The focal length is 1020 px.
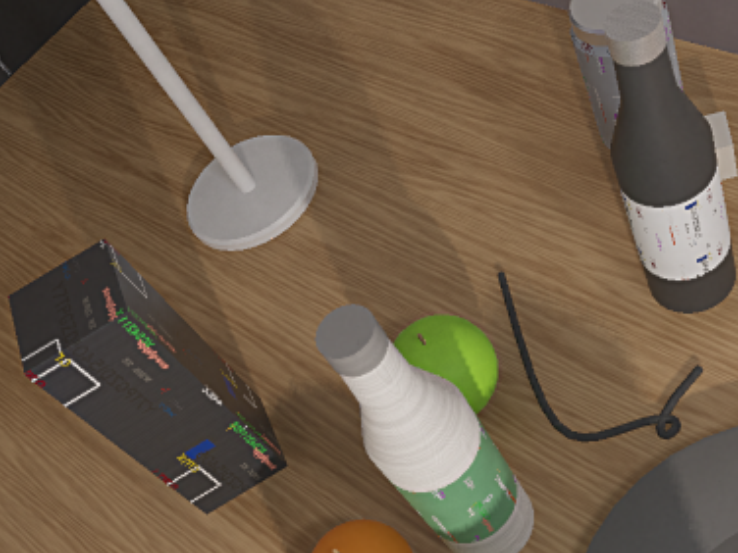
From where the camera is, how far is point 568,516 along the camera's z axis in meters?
0.626

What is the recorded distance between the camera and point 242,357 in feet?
2.659

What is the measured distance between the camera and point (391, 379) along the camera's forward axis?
0.491m

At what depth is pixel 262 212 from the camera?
2.883 feet

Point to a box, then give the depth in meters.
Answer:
(144, 377), 0.623 meters

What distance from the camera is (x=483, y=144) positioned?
33.30 inches

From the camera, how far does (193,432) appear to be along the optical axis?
671 mm

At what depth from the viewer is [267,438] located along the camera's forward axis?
2.375 feet

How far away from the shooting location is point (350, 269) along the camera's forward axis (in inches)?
32.33
